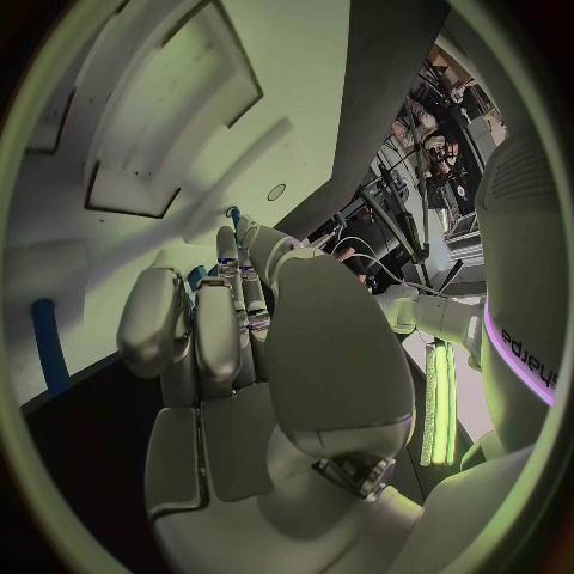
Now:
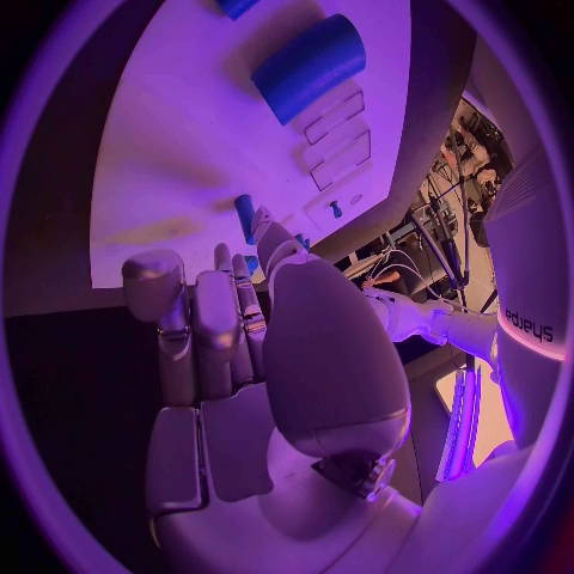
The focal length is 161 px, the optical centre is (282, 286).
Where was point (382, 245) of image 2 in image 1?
[333, 224]
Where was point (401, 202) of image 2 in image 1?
[349, 181]
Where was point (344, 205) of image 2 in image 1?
[260, 206]
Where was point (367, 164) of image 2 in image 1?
[283, 129]
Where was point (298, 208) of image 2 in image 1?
[170, 241]
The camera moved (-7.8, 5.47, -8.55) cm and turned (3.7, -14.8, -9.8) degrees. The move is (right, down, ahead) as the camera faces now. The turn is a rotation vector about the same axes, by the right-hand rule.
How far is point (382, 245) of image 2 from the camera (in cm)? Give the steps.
In image 1: (333, 224)
Lens distortion: too large to triangulate
Estimated depth ≈ 147.7 cm
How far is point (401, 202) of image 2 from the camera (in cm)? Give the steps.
In image 1: (349, 181)
Lens distortion: too large to triangulate
Estimated depth ≈ 37.8 cm
